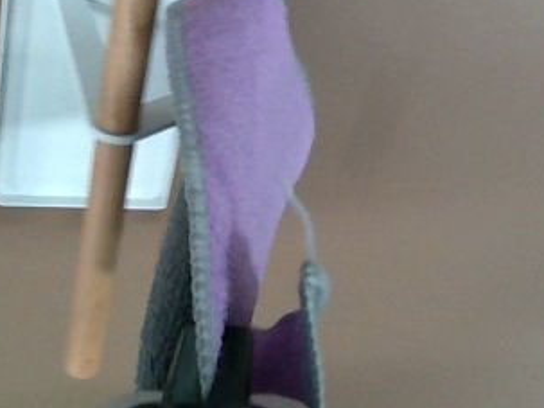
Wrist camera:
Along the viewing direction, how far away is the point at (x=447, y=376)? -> Maybe 0.635 m.
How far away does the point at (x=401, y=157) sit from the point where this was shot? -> 0.463 m or so.
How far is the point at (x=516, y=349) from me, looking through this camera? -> I'd say 0.645 m.
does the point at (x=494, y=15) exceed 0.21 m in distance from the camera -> Yes
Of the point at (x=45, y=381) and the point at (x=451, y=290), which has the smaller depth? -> I'd say the point at (x=45, y=381).
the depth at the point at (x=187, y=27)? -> Around 0.173 m.
